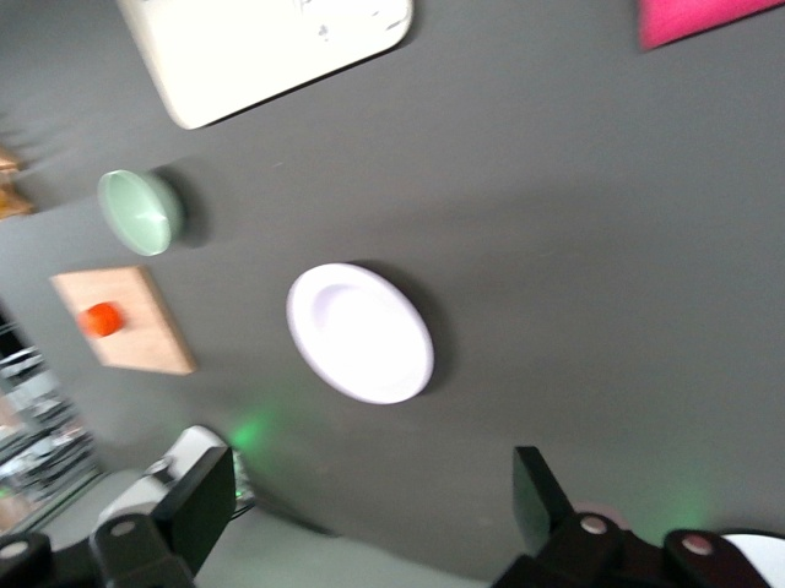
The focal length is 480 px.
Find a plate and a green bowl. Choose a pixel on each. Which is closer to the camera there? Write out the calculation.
Plate: pixel (361, 336), depth ≈ 67.5 cm
Green bowl: pixel (142, 211), depth ≈ 75.7 cm
Comparison: 67.5 < 75.7
Closer: plate
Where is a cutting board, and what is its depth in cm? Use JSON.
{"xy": [149, 343], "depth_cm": 99.5}
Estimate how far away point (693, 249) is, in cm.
42.2
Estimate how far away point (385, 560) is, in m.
0.954
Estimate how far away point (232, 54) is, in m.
0.559
